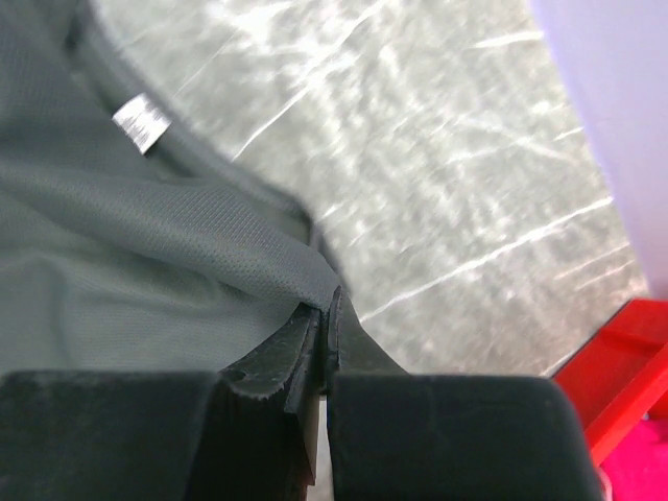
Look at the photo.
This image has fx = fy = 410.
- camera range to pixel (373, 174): 26.9 cm.
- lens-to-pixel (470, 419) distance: 3.2 cm.
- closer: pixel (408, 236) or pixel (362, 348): Pixel (362, 348).
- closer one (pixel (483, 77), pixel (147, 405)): Pixel (147, 405).
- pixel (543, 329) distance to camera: 33.2 cm.
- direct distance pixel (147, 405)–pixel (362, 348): 6.3 cm.
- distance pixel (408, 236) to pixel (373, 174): 4.9 cm.
